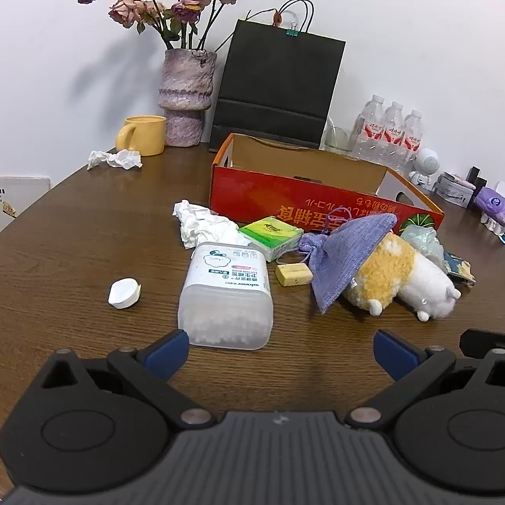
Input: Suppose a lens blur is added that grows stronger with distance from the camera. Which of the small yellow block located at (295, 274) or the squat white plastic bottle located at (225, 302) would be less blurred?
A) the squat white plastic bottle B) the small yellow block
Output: A
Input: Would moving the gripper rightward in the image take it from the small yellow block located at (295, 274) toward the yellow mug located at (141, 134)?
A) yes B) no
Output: B
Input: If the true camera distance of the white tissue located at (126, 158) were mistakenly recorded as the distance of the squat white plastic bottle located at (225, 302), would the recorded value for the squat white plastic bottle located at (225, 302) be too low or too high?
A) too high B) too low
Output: A
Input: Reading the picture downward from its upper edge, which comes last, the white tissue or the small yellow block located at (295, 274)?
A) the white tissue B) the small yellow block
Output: B
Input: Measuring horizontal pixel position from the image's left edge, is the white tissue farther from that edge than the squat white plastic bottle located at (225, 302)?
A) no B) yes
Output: A
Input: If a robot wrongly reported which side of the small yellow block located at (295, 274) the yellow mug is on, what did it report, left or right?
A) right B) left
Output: A
